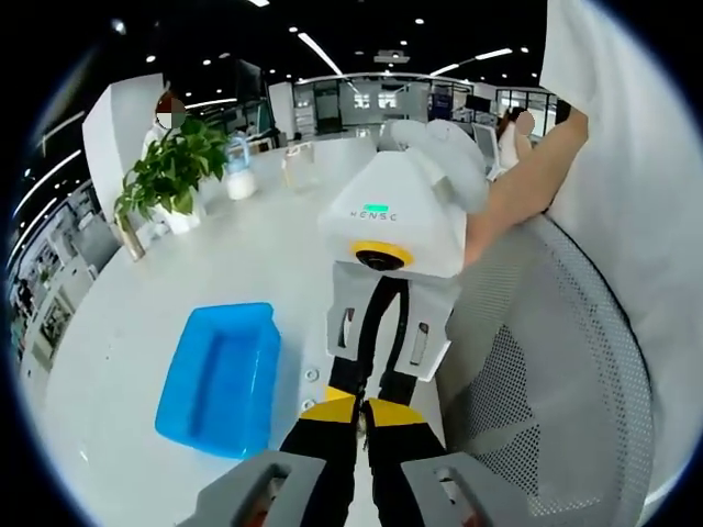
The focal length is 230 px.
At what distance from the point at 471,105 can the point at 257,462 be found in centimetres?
495.2

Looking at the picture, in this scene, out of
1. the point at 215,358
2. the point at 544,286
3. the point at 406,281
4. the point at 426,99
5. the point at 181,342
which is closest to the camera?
the point at 406,281

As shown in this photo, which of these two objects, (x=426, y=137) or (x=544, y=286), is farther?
(x=544, y=286)

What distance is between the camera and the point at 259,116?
1338 mm

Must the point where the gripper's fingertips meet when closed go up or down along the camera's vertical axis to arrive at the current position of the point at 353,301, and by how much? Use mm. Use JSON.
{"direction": "up", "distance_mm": 48}

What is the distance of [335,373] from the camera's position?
5.93 inches

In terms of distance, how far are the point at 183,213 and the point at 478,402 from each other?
0.735m

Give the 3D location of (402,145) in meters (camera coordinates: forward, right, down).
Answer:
(0.094, 0.018, -0.067)

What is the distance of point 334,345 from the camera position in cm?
15.5

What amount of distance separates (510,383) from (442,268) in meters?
0.158

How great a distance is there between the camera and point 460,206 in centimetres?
10.4

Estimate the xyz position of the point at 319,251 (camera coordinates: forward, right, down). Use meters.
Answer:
(0.402, -0.082, -0.060)

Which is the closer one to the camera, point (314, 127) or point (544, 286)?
point (544, 286)

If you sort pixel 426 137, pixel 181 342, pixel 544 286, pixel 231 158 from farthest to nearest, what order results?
pixel 231 158
pixel 181 342
pixel 544 286
pixel 426 137

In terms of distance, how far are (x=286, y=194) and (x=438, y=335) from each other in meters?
0.643

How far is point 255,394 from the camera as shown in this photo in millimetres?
180

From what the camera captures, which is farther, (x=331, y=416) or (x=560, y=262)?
(x=560, y=262)

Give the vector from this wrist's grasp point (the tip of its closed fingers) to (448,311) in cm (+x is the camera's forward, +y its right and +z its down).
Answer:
(2.1, 4.8, -4.3)

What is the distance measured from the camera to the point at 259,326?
10.35 inches

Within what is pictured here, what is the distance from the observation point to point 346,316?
15.9 cm

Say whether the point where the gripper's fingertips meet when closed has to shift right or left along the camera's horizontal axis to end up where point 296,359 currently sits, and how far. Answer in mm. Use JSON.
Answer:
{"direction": "left", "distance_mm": 85}

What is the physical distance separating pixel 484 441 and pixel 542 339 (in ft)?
0.368

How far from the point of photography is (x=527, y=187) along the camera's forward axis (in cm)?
17.8

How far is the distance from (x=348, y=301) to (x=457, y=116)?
529.1cm

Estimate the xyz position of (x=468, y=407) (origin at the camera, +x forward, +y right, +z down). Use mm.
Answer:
(208, 111, 132)

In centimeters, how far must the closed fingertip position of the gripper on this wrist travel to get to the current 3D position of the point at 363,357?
3.6

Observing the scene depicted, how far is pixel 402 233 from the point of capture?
9.0 centimetres
